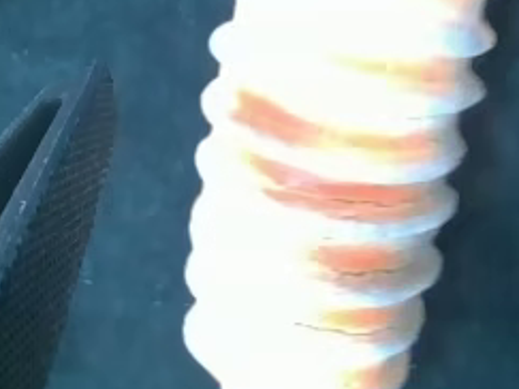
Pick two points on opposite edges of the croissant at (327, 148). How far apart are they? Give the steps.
Physical size ≈ 5.5 cm
Opposite edges: (208, 120), (445, 177)
Size in pixels = √((445 - 208)² + (177 - 120)²) = 244 px
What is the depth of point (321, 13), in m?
0.14
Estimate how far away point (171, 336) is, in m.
0.22
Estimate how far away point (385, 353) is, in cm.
17.1
